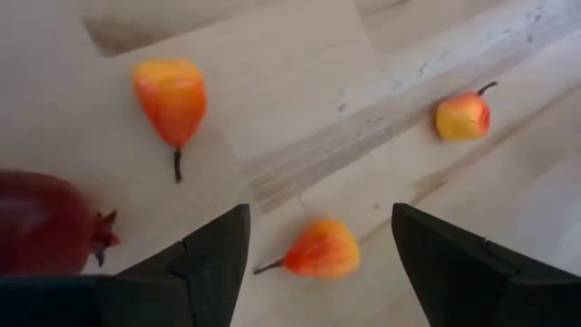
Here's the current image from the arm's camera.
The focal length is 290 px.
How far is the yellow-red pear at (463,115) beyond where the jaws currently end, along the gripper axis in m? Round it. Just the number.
0.07
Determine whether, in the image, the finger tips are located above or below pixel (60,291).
above
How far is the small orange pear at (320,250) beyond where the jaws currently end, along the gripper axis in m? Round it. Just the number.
0.02
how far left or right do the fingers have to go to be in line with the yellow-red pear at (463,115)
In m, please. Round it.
0.09 right
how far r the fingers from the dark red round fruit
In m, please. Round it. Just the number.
0.09
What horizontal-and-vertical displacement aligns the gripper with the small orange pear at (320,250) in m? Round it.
0.00 right; 0.03 down
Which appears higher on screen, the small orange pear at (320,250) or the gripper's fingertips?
the gripper's fingertips
